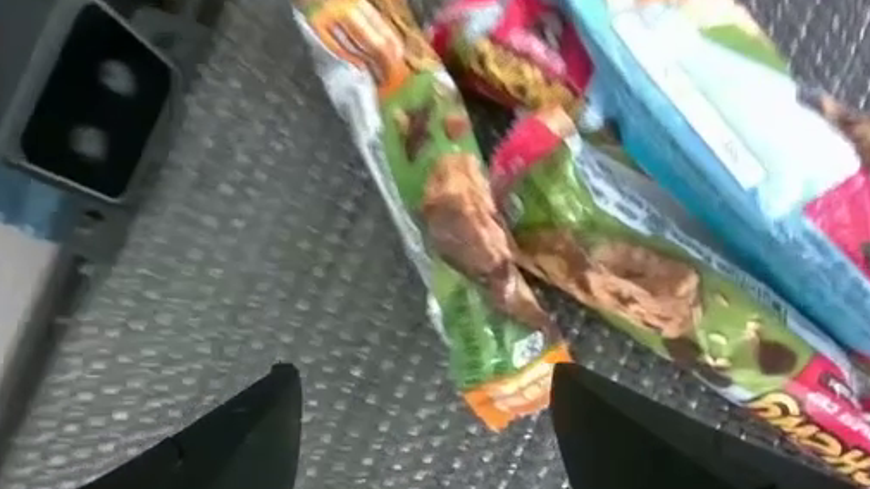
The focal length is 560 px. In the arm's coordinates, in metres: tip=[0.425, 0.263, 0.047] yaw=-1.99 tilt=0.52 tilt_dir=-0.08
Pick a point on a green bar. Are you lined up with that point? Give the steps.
Green bar: pixel (514, 391)
Where the gripper would land: (447, 388)
Gap right in the image ~ 0.014 m
Gap up in the image ~ 0.000 m
Image right, in the arm's axes = (cos(yaw), sin(yaw)) = (cos(-1.99), sin(-1.99)) = (-0.407, -0.913)
Image up, in the arm's axes = (-sin(yaw), cos(yaw)) = (0.913, -0.407)
Move = gap right * image right + gap up * image up = 0.014 * (-0.407, -0.913) + 0.000 * (0.913, -0.407) = (-0.006, -0.013) m
Target = tip + move = (0.425, 0.263) + (-0.006, -0.013) = (0.419, 0.250) m
Distance to move = sqrt((-0.006)**2 + (-0.013)**2) = 0.014 m
Lined up (within 0.02 m)? 0.014 < 0.02, so yes
